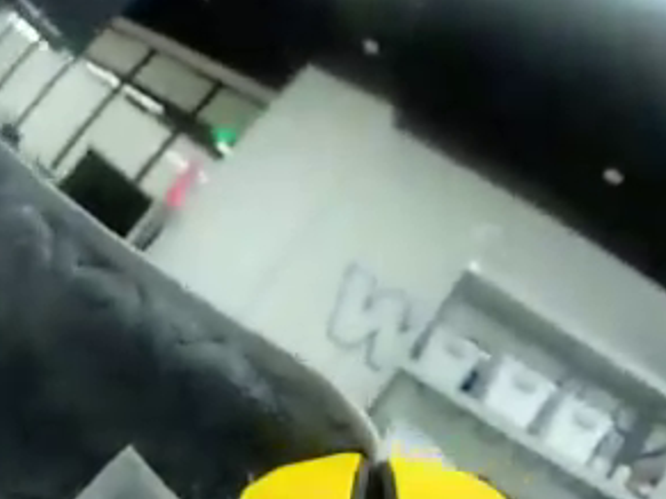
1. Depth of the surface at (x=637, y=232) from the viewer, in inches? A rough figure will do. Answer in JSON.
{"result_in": 99}
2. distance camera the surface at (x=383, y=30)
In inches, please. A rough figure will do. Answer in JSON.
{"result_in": 102}
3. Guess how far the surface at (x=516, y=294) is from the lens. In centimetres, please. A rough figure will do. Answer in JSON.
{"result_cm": 215}
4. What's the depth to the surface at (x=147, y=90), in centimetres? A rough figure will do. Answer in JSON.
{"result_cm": 428}
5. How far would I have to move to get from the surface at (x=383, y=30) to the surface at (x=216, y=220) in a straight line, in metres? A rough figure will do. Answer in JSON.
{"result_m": 1.57}
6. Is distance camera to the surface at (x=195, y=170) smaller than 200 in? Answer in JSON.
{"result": true}
